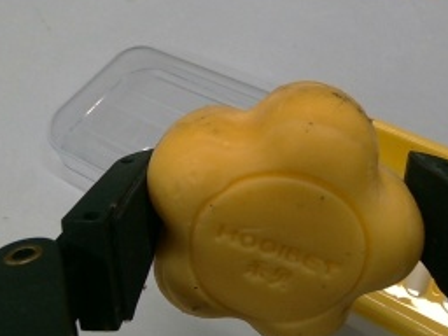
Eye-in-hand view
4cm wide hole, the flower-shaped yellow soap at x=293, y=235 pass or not No.
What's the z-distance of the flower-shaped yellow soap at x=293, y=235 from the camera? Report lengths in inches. 2.9in.
